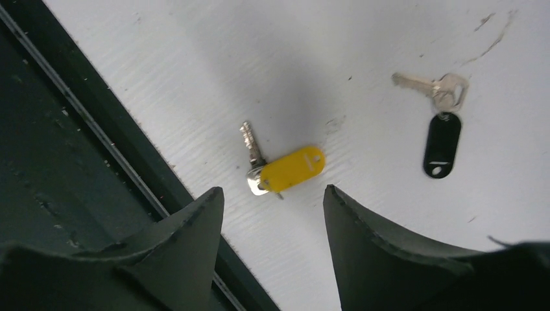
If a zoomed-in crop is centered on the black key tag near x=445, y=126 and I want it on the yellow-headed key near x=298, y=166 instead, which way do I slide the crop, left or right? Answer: left
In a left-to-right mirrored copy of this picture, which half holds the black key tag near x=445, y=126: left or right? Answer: left
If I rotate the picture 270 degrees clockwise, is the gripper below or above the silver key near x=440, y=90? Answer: below
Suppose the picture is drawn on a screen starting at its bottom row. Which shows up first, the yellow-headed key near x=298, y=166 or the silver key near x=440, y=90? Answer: the yellow-headed key
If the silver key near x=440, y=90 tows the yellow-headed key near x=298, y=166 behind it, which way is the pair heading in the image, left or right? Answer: right
